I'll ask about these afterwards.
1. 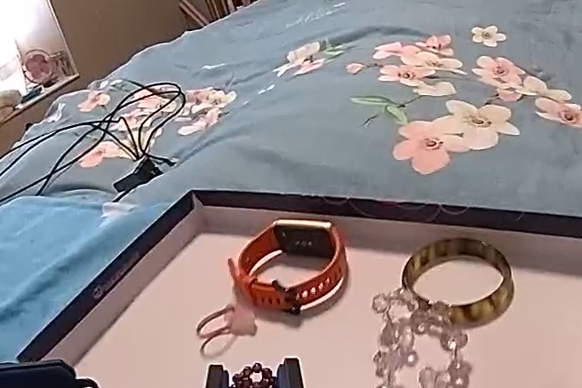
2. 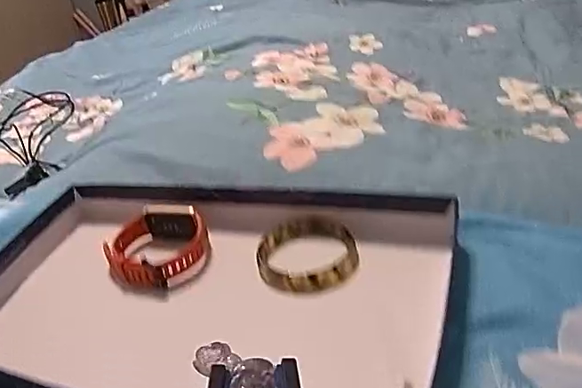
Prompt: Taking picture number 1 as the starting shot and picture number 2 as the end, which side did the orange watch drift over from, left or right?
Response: right

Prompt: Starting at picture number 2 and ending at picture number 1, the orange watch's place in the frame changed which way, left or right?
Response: right

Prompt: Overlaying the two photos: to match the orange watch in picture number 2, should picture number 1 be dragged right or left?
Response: left

